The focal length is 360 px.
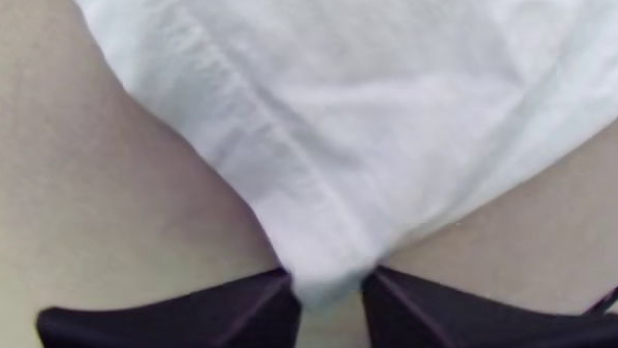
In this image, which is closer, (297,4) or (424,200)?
(297,4)

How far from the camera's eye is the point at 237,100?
82 mm

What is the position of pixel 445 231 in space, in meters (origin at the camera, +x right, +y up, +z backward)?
(0.047, -0.020, -0.116)

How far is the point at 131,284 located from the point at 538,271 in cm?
17.6

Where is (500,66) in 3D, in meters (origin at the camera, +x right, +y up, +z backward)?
(0.053, 0.030, -0.087)

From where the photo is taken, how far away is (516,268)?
5.41 inches

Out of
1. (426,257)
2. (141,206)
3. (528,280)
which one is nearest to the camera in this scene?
(141,206)

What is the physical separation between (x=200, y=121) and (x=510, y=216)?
0.111m

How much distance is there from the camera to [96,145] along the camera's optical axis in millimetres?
83

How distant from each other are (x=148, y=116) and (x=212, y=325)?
54 millimetres

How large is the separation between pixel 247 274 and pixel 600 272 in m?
0.212

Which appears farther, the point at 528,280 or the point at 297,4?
the point at 528,280

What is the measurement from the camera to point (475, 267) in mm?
131

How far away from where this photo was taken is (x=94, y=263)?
103mm

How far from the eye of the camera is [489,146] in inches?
3.77

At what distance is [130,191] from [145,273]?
33 millimetres

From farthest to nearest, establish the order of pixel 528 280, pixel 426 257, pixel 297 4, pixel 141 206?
1. pixel 528 280
2. pixel 426 257
3. pixel 141 206
4. pixel 297 4

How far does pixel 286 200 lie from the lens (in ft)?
0.316

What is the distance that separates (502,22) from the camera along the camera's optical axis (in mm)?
81

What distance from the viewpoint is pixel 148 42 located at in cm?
7.1

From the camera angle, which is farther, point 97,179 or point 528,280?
point 528,280

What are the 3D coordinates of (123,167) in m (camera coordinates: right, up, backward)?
(-0.050, 0.002, -0.088)

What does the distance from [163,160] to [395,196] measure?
0.210 ft
